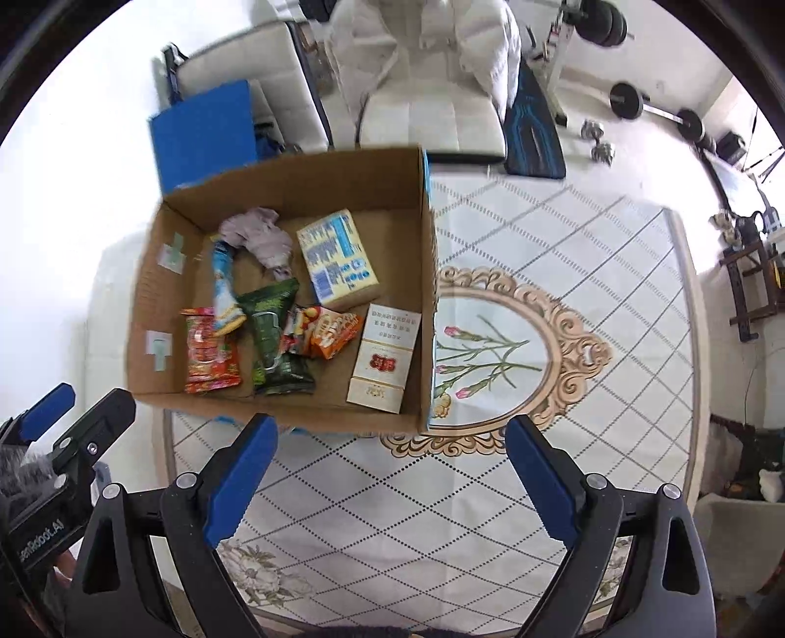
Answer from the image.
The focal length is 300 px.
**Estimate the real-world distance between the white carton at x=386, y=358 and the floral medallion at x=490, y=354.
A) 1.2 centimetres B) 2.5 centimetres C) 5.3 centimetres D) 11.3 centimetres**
D

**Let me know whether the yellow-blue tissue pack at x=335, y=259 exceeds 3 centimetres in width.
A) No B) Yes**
B

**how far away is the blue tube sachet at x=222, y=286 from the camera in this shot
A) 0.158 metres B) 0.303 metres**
B

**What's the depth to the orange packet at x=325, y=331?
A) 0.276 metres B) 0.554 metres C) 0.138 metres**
A

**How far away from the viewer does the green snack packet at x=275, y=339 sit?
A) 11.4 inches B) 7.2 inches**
A

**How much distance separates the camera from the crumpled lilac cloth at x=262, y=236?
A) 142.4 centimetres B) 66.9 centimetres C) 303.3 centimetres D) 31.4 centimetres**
D

